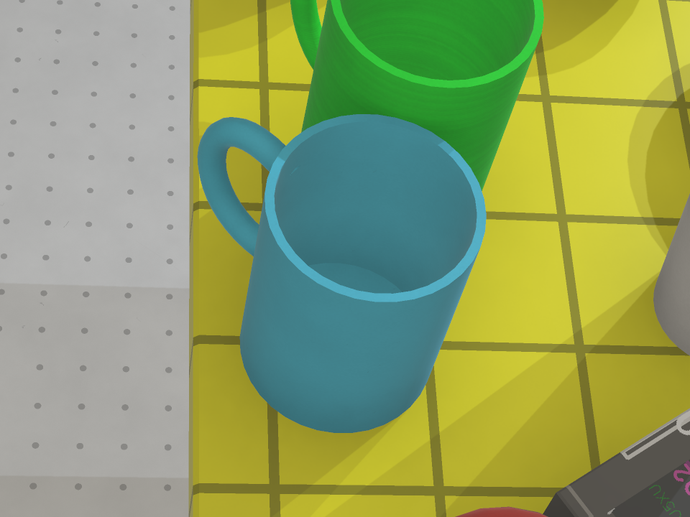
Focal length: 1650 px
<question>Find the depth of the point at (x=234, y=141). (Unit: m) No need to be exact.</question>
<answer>0.54</answer>
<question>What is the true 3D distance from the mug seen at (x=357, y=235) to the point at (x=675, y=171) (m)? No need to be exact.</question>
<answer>0.15</answer>
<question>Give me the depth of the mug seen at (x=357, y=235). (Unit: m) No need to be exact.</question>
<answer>0.59</answer>
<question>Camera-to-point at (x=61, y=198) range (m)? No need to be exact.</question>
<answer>1.51</answer>
